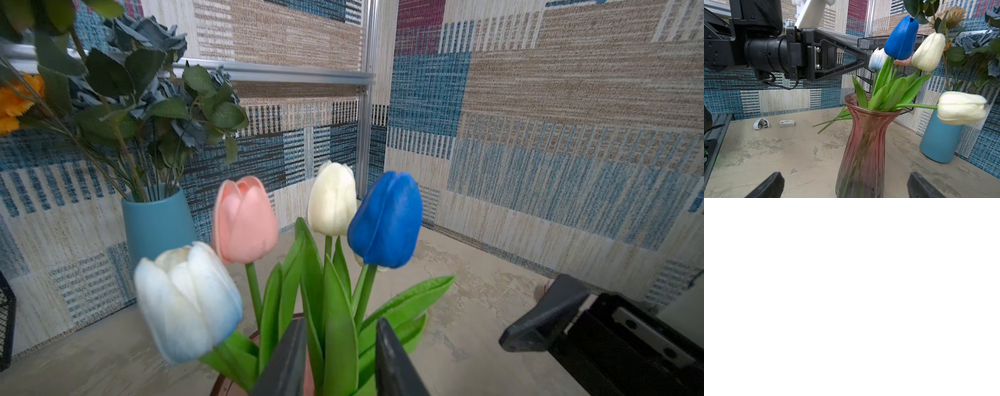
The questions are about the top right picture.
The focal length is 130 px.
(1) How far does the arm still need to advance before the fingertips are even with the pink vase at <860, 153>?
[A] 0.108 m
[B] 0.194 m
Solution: A
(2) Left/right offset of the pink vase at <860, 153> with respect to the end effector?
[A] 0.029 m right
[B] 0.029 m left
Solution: A
